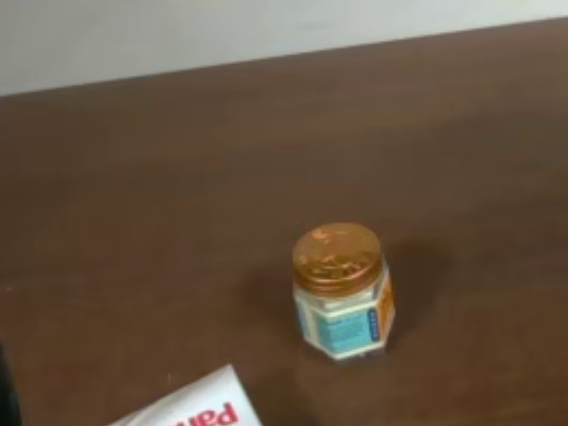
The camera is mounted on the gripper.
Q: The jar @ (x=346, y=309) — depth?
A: 31 cm
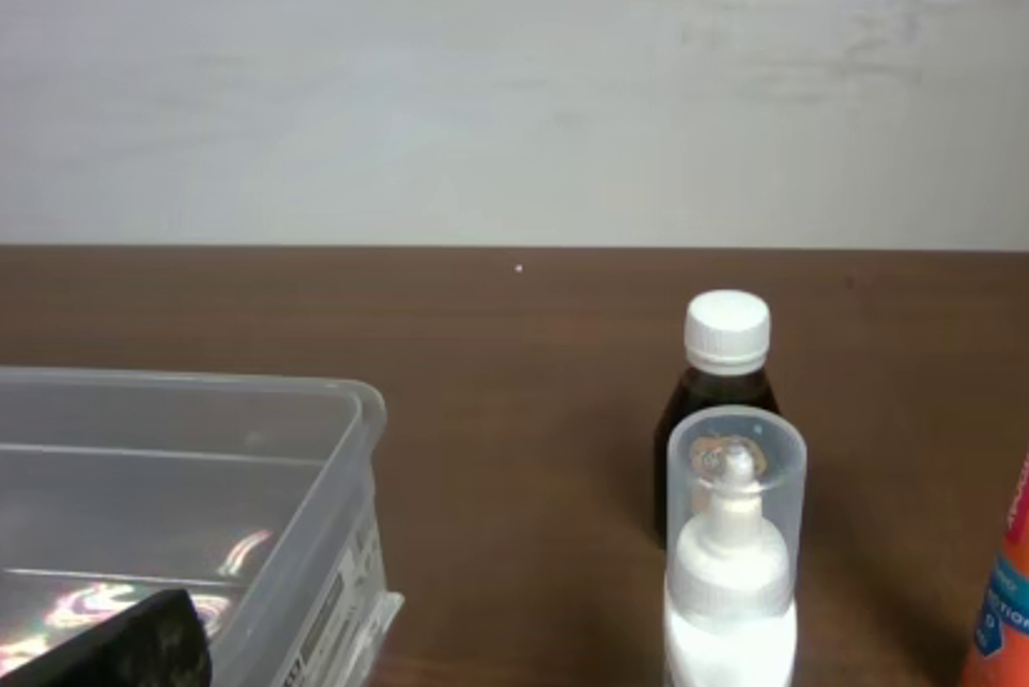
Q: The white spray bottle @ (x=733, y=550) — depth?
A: 17 cm
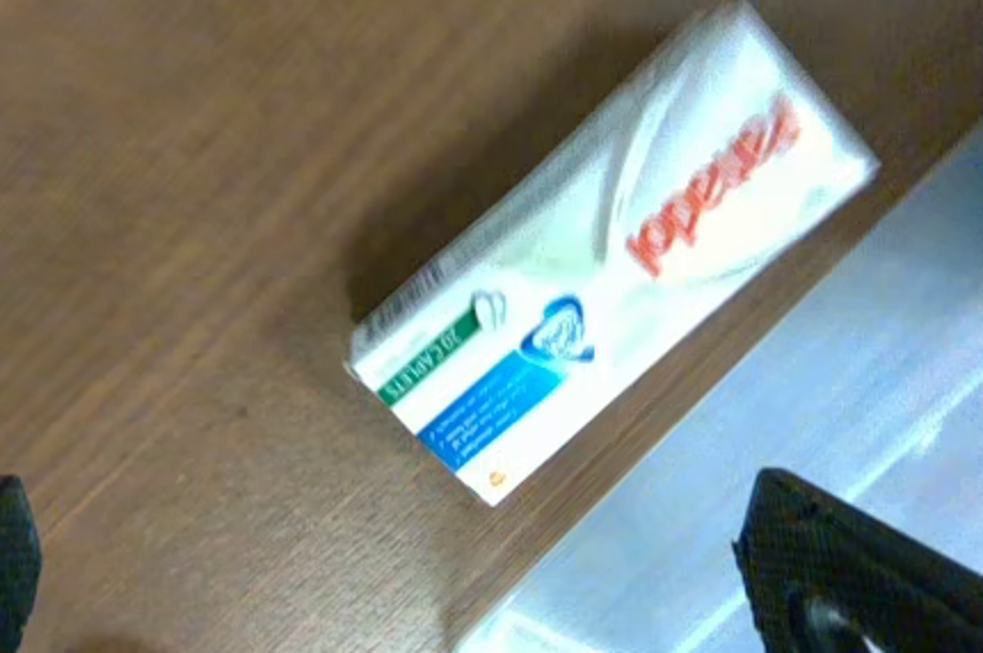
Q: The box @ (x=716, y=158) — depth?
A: 17 cm
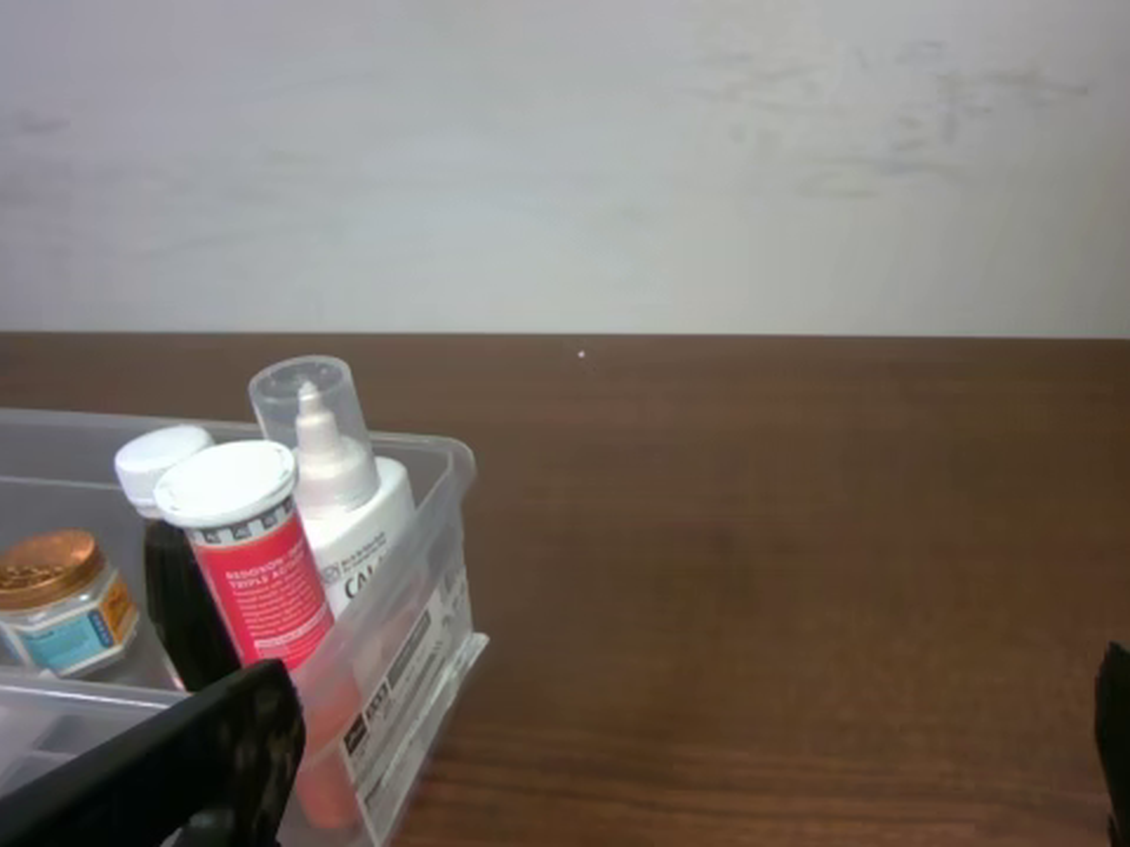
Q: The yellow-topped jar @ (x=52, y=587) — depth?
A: 30 cm
